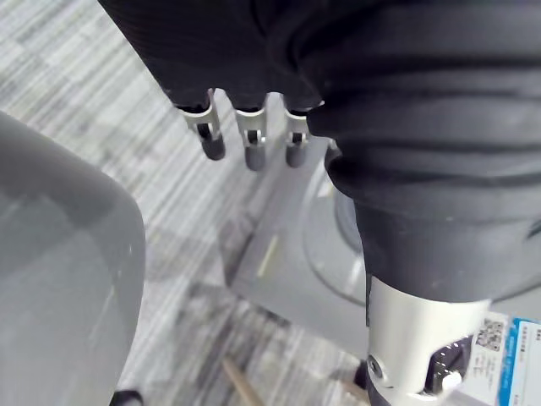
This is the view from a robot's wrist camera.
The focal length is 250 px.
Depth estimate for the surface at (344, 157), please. 2.5 in
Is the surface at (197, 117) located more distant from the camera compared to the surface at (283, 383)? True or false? false
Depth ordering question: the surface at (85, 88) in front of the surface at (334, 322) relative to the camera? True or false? false
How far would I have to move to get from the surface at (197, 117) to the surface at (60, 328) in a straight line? 5.0 in
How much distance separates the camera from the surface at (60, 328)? 5.0 in
